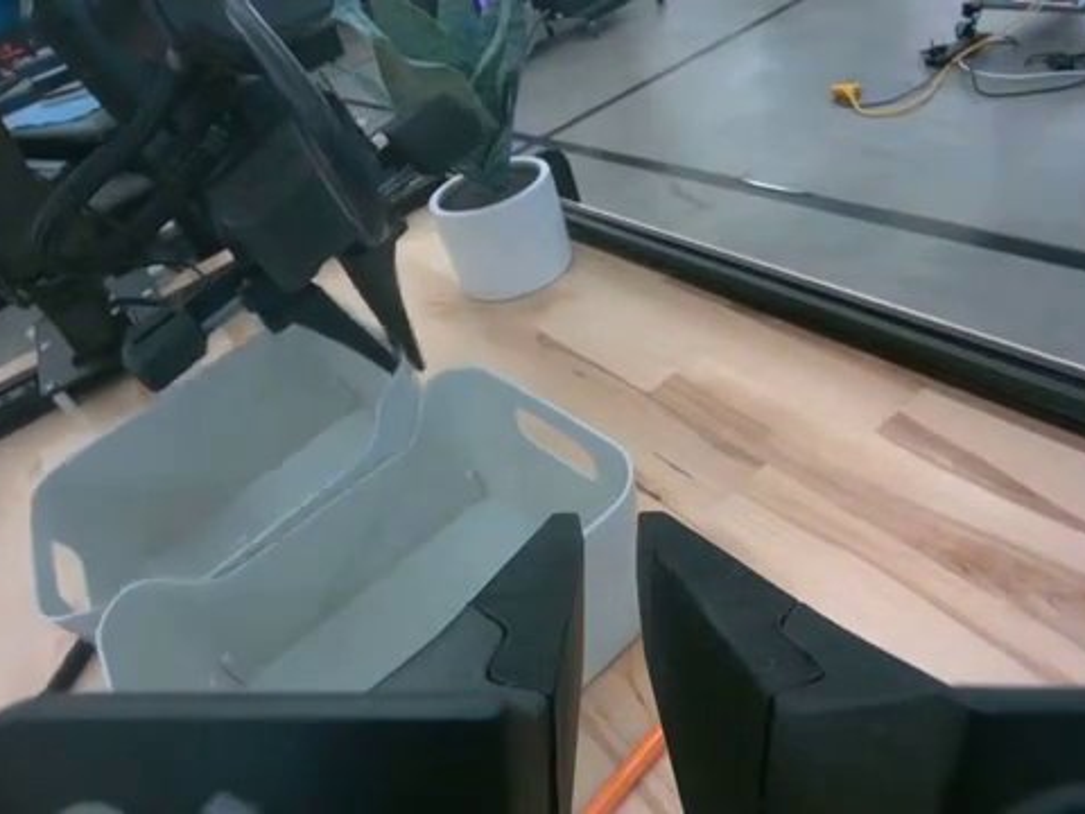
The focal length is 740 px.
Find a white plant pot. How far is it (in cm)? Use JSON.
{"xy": [507, 240], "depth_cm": 54.8}
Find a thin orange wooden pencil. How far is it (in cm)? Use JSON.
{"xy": [629, 776], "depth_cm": 26.8}
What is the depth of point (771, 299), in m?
0.46
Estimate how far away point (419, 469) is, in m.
0.37
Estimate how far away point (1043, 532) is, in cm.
29.7
